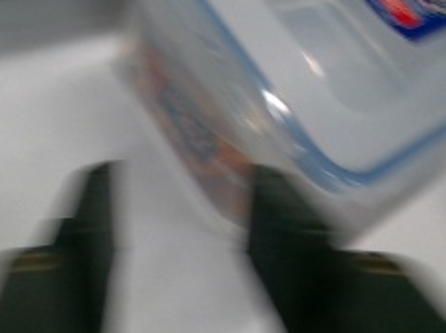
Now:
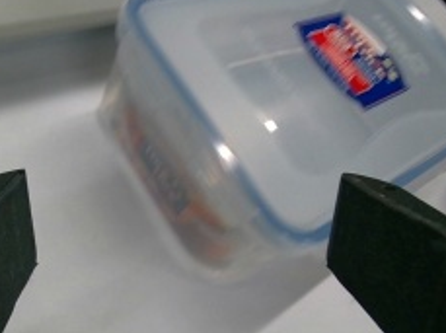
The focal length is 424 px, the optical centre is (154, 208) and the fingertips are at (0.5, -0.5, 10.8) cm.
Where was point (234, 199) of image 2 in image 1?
[277, 141]
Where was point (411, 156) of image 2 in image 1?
out of view
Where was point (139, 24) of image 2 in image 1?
out of view
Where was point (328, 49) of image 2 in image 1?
out of view
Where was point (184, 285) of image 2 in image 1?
[209, 243]
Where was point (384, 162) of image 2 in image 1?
[434, 102]
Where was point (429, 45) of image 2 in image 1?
out of view
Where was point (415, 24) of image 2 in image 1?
out of view
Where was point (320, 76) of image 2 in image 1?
[365, 10]
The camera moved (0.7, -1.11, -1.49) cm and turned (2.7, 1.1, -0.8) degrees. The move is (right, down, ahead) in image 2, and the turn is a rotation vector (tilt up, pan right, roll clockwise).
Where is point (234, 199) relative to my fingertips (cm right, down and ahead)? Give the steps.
Same point in image 1: (277, 141)
Lens distortion: small
Without the rotation = (277, 141) rotated by (-2.7, -1.1, 0.8) degrees = (268, 163)
Disparity in y = 163 - 199 = -36 px
Pixels from centre = 163 - 208 = -45 px
Depth = (focal length · move down - pixels from centre · move ahead) / disparity = (424 · (-1.11) - (-45) · (-1.49)) / (-36) = (-470.64 - 67.05) / (-36) = -537.69 / (-36) = 14.9 cm
Right of the camera = (x - centre x) · depth / focal length = (234 - 154) · 14.9 / 424 = 2.8 cm
Down from the camera = (y - centre y) · depth / focal length = (199 - 208) · 14.9 / 424 = -0.3 cm
From the fingertips = (right, down, depth) - fingertips = (2.8, -0.3, 14.9) - (0.5, -0.5, 10.8) = (2.3, 0.2, 4.1) cm
Would closing now pinch that exact spot? no
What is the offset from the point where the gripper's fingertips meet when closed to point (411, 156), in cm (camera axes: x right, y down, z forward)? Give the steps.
Same point in image 1: out of view, so can't triangulate
Depth by eye ≈ 18.1 cm
Right of the camera = (x - centre x) · depth / focal length = (411 - 154) · 18.1 / 424 = 11.0 cm
Down from the camera = (y - centre y) · depth / focal length = (156 - 208) · 18.1 / 424 = -2.2 cm
From the fingertips = (right, down, depth) - fingertips = (11.0, -2.2, 18.1) - (0.5, -0.5, 10.8) = (10.5, -1.7, 7.3) cm
Would closing now pinch that exact spot? no
